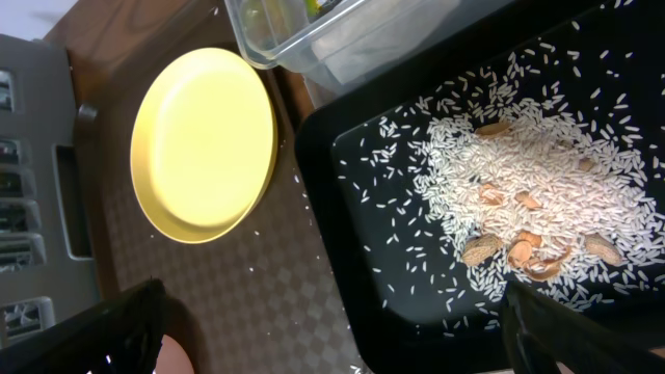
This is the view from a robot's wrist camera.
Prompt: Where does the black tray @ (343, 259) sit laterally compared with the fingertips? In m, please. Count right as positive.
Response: 0.009

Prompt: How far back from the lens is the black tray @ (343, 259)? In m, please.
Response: 0.247

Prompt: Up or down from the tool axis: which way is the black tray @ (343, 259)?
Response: down

